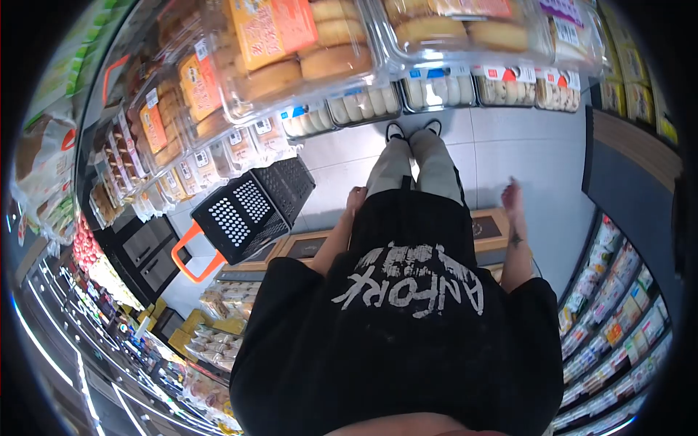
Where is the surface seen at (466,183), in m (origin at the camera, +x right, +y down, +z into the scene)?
(0.690, -0.262, 1.155)

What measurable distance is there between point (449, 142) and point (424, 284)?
103.4 cm

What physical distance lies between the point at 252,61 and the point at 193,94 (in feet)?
0.542

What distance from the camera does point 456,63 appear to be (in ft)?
0.964

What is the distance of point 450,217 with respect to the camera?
475mm

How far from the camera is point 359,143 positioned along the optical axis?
1.206 metres

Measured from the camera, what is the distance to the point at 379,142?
1185mm

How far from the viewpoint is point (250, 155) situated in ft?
2.023

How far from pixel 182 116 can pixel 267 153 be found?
0.378m

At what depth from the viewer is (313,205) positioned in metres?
1.447

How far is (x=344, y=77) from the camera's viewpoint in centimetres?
15.3

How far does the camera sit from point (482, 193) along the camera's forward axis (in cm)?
115.8

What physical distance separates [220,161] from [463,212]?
725 mm

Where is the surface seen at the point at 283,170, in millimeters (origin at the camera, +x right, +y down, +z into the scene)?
(-339, -303, 1111)

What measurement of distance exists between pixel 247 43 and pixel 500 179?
132.9cm

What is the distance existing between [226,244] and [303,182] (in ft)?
1.835

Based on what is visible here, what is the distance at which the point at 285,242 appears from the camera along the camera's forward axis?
1.458m

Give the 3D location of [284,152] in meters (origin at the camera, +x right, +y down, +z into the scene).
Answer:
(-0.190, -0.226, 0.621)
